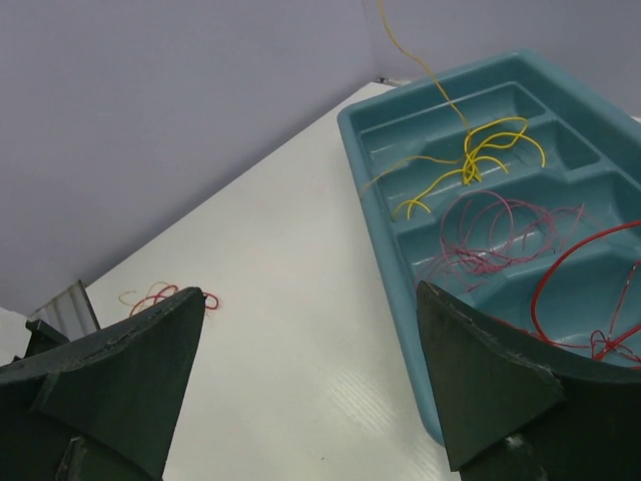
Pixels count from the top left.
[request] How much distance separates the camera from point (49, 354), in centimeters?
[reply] about 8.4 centimeters
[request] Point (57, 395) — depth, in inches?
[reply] about 2.6 inches
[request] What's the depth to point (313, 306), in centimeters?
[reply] about 49.1 centimeters
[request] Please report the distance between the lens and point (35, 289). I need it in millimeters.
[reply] about 645 millimeters
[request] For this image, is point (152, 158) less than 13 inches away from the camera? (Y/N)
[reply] N
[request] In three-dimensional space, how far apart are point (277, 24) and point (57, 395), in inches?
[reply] about 30.0 inches
